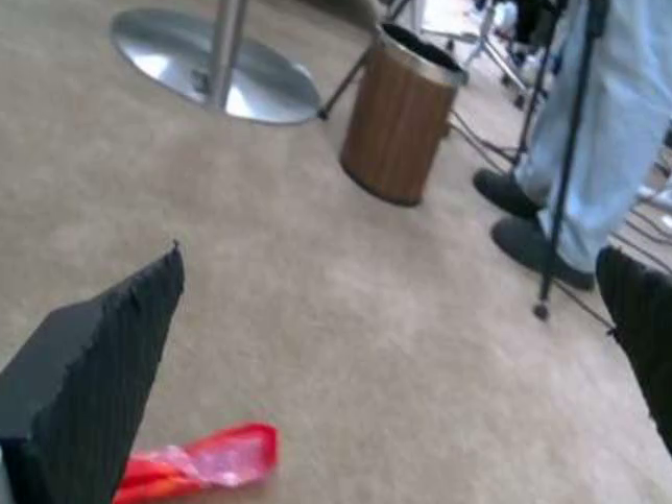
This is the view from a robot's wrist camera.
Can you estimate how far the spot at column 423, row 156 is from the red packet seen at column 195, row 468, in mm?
Around 746 millimeters, point to point.

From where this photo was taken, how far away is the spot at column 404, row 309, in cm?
Maybe 83.3 centimeters.

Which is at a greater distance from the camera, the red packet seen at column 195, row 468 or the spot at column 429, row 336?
My answer is the spot at column 429, row 336.

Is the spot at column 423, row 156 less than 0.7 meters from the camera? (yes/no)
no

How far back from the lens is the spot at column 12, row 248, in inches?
That's 24.4 inches.

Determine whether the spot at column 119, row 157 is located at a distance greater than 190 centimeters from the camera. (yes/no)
no

